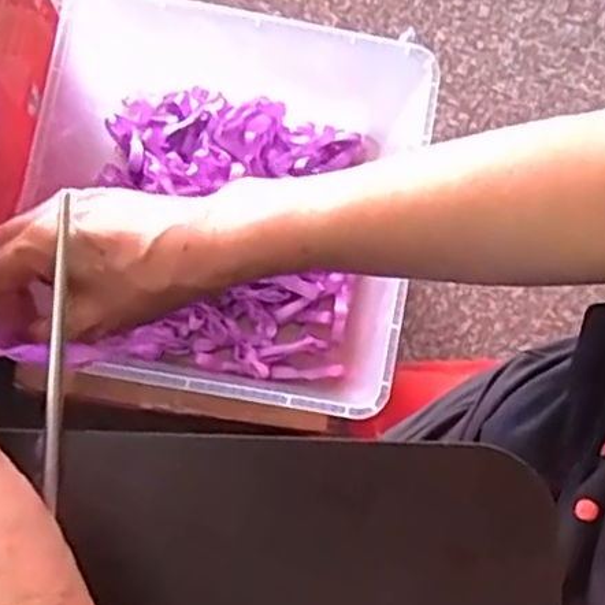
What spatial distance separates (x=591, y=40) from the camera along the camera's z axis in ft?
3.779

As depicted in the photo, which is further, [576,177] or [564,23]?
[564,23]

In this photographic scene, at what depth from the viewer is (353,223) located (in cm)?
38.0

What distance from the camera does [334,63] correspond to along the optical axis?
2.366 feet

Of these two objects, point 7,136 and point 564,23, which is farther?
point 564,23

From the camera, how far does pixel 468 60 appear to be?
1134 mm

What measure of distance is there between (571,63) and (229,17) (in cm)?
63.0

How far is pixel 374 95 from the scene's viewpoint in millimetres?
750

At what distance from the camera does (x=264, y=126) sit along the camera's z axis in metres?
0.760

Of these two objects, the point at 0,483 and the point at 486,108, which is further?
the point at 486,108

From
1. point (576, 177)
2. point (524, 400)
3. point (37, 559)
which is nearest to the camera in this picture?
point (37, 559)

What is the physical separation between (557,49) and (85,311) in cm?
94.2

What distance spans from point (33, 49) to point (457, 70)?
0.597 m

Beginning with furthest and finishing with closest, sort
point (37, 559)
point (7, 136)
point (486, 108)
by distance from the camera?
1. point (486, 108)
2. point (7, 136)
3. point (37, 559)

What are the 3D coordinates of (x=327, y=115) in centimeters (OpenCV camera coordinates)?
(2.4, -17.5, 78.8)

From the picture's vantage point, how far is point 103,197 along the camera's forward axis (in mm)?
414

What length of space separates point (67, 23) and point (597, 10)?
2.565 feet

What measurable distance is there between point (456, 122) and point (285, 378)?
1.706 ft

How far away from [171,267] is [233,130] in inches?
15.34

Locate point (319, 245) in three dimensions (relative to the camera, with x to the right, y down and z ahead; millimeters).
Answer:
(8, -26, 386)

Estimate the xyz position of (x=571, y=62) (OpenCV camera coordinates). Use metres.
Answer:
(0.367, -0.327, 1.141)

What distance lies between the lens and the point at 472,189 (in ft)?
1.194

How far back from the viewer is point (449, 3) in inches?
45.28
